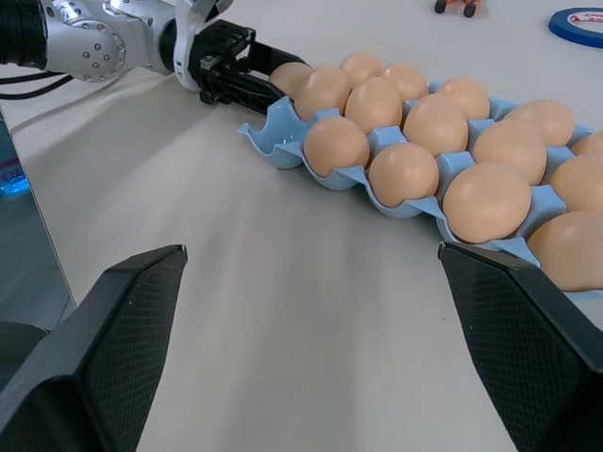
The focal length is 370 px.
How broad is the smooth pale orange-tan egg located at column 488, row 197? Looks like 45mm.
